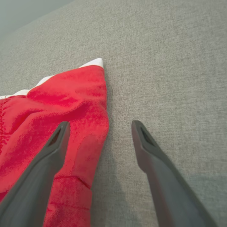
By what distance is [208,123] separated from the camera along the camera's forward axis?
0.378 ft

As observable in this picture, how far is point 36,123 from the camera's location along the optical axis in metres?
0.132

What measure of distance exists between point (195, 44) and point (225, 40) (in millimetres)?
21

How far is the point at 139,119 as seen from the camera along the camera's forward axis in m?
0.133

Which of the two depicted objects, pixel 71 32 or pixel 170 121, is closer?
pixel 170 121

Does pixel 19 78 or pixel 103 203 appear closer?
pixel 103 203

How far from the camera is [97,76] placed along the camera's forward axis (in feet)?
0.487

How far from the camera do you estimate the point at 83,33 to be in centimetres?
19.8

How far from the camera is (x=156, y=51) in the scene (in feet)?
0.487

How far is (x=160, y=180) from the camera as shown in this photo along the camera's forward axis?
0.230ft

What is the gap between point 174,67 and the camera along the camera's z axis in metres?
0.137

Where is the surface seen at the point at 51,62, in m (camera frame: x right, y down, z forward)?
(-0.083, -0.068, 0.199)

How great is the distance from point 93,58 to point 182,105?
0.106m

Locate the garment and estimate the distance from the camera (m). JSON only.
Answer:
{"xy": [44, 120], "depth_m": 0.133}

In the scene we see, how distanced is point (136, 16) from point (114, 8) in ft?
0.133

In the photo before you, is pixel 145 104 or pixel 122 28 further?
pixel 122 28

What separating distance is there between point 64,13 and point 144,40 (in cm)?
16.0

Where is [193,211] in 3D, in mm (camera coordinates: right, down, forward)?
(28, 35, 58)
